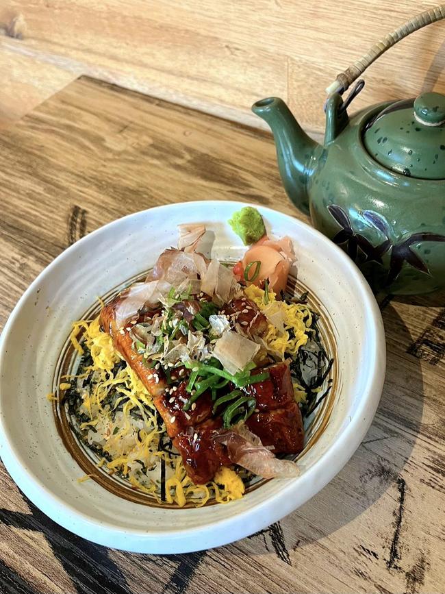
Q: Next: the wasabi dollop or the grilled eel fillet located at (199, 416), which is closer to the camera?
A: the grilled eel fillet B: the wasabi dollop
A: A
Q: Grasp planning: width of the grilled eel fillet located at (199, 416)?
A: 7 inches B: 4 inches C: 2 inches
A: B
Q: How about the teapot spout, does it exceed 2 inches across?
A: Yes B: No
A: B
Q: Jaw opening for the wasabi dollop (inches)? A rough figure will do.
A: 1 inch
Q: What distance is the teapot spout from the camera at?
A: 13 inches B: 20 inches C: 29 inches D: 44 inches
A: B
